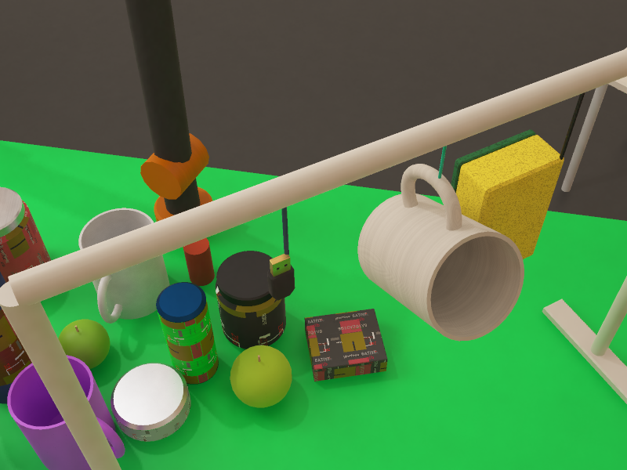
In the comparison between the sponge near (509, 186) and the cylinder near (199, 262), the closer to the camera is the sponge.
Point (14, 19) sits 303.7 centimetres from the camera.
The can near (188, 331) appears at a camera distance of 76.5 centimetres.
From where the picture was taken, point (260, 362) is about 79.3 centimetres away.
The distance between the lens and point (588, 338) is 87.3 centimetres.
